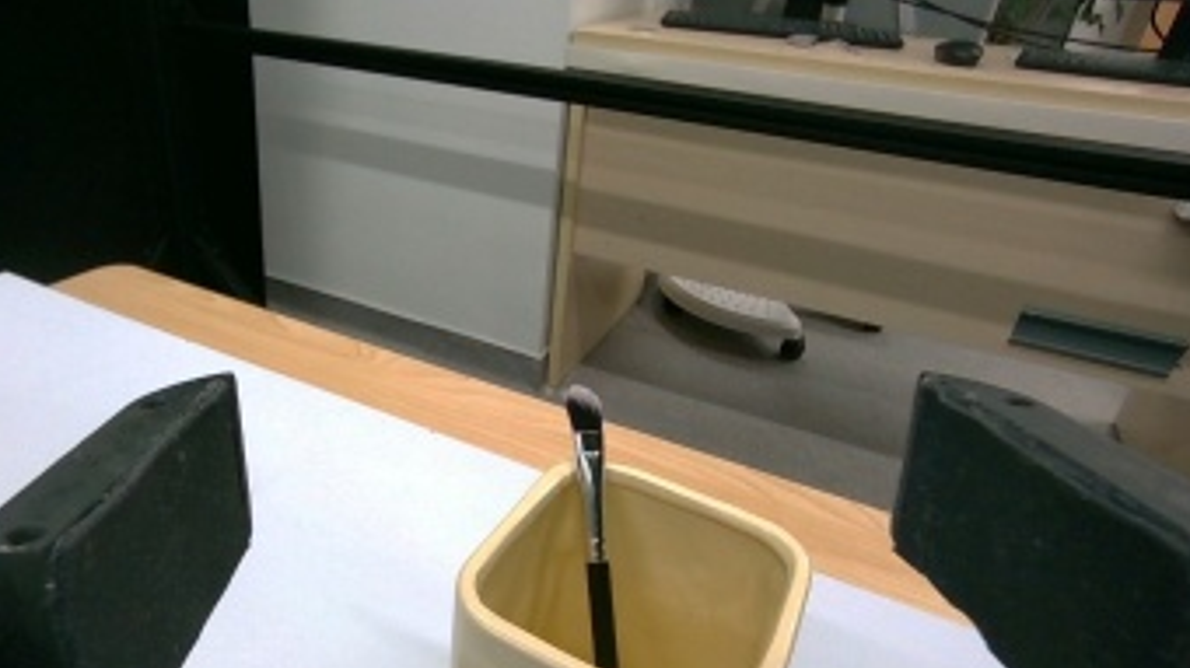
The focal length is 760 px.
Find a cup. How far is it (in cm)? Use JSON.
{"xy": [712, 571], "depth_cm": 23.2}
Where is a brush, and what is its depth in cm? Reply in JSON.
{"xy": [582, 403], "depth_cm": 23.5}
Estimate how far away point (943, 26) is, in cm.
147.5
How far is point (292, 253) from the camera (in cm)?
187.5
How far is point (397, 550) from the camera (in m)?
0.36
